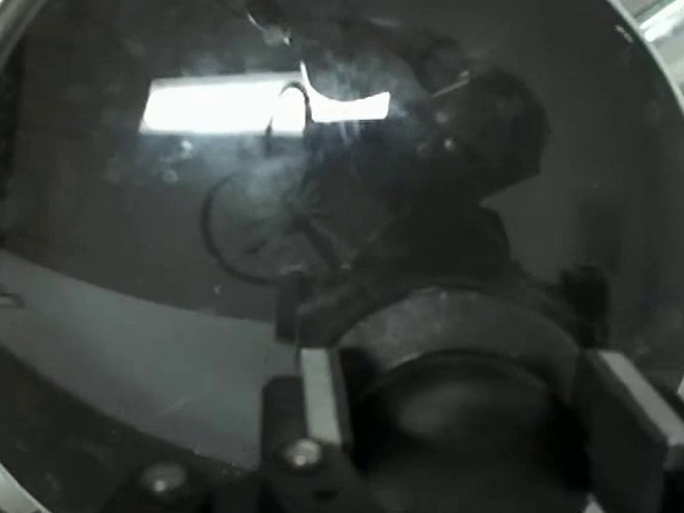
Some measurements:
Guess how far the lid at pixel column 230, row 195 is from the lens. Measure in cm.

roughly 20.9 cm

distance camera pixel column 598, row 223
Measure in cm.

roughly 21.5 cm

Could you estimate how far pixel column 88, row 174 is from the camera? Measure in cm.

roughly 20.8 cm

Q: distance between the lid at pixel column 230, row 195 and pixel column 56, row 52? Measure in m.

roughly 0.050 m

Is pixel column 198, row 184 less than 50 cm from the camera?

yep

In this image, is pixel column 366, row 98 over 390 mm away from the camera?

nope

